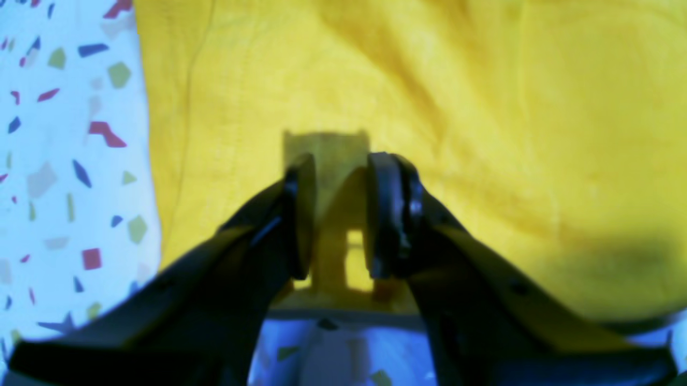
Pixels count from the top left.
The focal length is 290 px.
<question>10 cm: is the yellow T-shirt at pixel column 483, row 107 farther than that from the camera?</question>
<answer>Yes</answer>
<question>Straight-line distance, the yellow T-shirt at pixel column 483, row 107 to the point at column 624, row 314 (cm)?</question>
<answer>Estimated: 11.9 cm.</answer>
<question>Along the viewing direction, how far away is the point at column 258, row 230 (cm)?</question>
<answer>It's 8.3 cm away.</answer>
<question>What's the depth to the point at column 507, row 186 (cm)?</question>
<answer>Maybe 13.5 cm.</answer>
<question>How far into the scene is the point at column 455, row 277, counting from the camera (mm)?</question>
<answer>It's about 74 mm away.</answer>
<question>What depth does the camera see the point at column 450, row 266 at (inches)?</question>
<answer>It's 3.0 in away.</answer>
